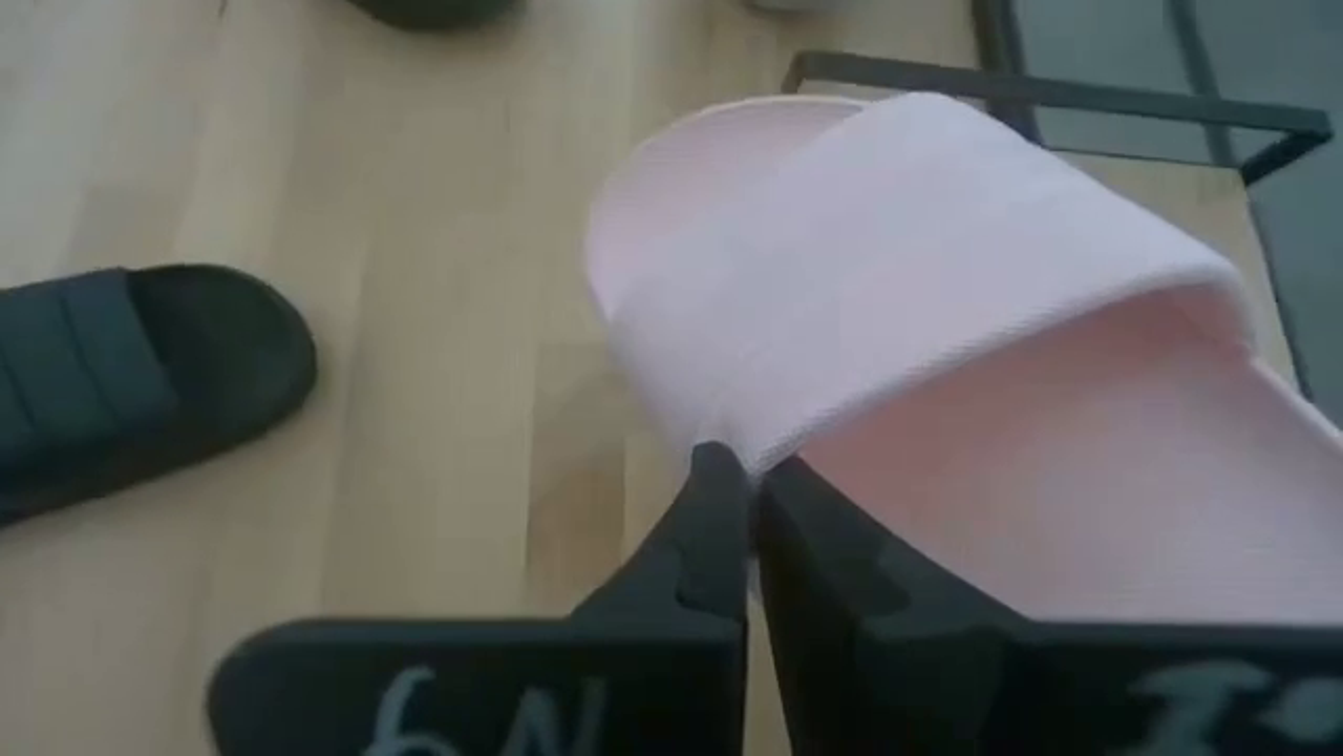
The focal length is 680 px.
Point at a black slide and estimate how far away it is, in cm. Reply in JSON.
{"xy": [156, 355], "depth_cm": 28.5}
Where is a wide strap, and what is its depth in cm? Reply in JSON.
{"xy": [87, 389], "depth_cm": 27.1}
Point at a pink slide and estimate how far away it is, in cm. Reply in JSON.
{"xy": [903, 311], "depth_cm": 10.6}
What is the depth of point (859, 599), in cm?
6.1
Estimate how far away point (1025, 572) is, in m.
0.141
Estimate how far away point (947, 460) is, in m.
0.146
